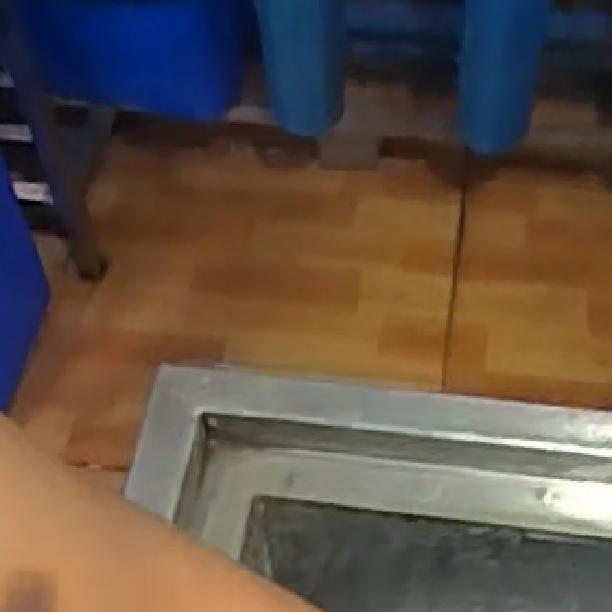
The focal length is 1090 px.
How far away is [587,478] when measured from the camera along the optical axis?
0.527m

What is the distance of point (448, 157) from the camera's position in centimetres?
185.8

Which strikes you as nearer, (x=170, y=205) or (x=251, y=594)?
(x=251, y=594)

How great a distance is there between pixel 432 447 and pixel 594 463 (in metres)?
0.078

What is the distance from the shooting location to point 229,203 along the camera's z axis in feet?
6.082

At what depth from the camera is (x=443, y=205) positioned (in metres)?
1.860

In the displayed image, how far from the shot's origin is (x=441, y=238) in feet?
6.045

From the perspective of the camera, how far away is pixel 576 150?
1766 mm

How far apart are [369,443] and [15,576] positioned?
0.289m

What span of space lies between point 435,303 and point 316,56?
473 millimetres

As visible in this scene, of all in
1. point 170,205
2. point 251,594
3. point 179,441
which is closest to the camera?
point 251,594

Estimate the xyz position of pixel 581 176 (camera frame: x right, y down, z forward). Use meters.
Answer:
(0.459, -0.217, 1.795)

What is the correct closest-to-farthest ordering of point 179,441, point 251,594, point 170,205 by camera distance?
point 251,594 → point 179,441 → point 170,205

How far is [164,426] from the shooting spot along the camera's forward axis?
0.537 meters

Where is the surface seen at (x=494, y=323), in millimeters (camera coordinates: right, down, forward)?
(337, 31, 1932)

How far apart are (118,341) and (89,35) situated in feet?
1.563

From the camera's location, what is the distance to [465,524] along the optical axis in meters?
0.530

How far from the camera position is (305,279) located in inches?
72.78

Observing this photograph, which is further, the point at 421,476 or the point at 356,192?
the point at 356,192

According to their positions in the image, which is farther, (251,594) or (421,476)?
(421,476)

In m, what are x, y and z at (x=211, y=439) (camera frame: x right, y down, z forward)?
(-0.047, 0.066, 0.549)

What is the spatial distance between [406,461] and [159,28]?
104.8 cm

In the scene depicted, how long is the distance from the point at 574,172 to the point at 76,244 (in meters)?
0.849
